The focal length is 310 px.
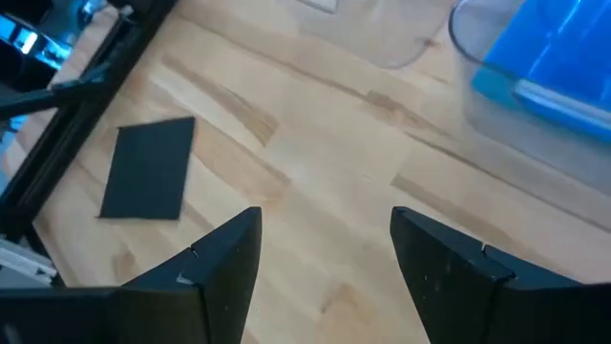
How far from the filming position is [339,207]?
0.901 feet

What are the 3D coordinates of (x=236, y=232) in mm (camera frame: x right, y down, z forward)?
(-18, 16, 83)

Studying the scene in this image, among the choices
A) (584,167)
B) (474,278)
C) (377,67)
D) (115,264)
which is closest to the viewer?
(474,278)

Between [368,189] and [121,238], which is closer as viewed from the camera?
[368,189]

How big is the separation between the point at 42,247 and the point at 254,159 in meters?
0.357

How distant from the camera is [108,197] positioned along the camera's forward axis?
0.403m

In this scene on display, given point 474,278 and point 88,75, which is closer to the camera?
point 474,278

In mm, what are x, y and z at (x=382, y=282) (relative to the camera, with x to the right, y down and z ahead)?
(62, 86, 244)

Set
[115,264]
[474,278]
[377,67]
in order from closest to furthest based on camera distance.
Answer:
[474,278] < [377,67] < [115,264]

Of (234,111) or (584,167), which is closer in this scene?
(584,167)

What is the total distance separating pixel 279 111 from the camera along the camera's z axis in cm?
32.8

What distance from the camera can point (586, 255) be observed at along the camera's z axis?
0.199m

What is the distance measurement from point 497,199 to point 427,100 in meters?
0.098

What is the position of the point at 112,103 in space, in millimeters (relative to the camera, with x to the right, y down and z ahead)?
(-281, -101, 453)

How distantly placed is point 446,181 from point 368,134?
0.255 feet

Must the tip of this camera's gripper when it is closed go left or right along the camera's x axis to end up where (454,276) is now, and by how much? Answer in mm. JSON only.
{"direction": "right", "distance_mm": 24}

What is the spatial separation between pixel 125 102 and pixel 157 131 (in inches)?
3.59

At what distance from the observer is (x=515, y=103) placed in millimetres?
236

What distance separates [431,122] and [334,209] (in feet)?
0.363

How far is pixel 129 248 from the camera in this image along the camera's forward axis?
14.36 inches

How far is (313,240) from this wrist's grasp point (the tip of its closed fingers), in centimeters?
17.2

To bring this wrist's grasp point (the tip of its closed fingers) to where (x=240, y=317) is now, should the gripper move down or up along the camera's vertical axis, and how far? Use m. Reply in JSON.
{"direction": "down", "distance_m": 0.020}

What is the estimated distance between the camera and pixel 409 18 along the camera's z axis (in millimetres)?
294

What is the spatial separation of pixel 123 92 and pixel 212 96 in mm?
172

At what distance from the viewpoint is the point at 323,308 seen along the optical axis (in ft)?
0.844

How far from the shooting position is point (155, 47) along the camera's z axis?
0.445m

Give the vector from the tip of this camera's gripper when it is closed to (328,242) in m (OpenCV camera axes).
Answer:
(0.012, 0.042, 0.161)
